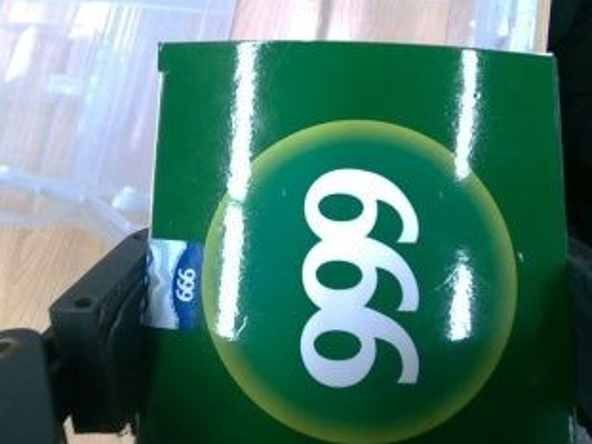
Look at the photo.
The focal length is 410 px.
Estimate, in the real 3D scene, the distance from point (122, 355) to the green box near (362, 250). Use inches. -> 1.8 inches
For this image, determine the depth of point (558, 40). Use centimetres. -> 32.8 centimetres
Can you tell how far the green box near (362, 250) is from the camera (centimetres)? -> 7.2 centimetres
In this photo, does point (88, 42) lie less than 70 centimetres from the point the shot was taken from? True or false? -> true
